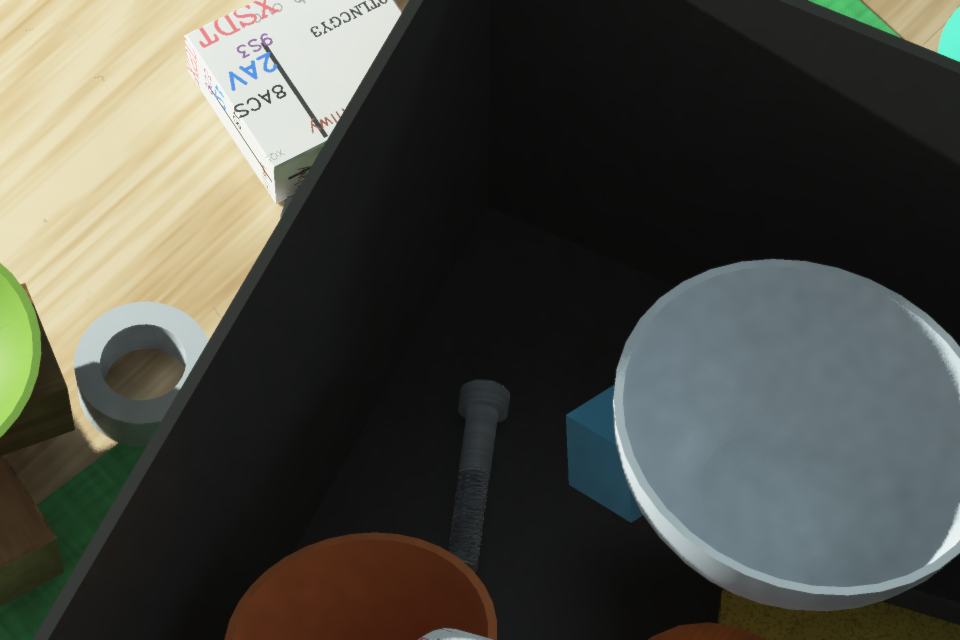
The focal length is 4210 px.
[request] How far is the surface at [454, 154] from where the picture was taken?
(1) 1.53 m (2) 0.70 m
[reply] 1
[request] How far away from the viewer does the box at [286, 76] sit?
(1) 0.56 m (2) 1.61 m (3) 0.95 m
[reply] 2
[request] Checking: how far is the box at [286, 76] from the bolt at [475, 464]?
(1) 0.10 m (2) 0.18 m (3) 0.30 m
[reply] 2
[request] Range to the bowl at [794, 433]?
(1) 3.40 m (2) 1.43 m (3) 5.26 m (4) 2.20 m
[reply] 2
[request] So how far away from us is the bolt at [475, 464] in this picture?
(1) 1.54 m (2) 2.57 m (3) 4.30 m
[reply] 1
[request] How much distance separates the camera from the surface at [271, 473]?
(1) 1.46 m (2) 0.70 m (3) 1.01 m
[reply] 1
